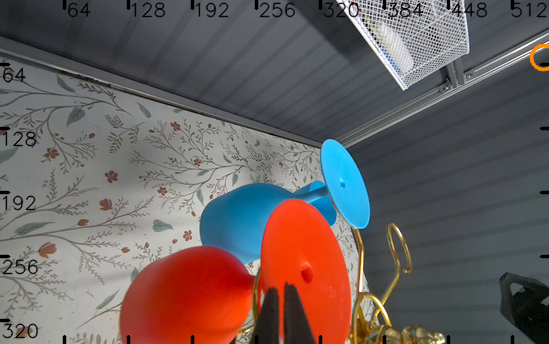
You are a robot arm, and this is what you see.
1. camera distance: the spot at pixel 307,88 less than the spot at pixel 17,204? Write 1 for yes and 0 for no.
0
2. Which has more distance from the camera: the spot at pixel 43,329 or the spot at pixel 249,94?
the spot at pixel 249,94
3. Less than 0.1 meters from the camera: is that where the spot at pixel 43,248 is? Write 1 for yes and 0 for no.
0
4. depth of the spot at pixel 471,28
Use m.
roughly 0.516 meters
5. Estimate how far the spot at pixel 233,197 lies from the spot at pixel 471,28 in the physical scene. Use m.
roughly 0.641 meters
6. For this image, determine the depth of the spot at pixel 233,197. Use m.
roughly 0.260 meters
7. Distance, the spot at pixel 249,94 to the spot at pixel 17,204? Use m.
roughly 0.424 meters
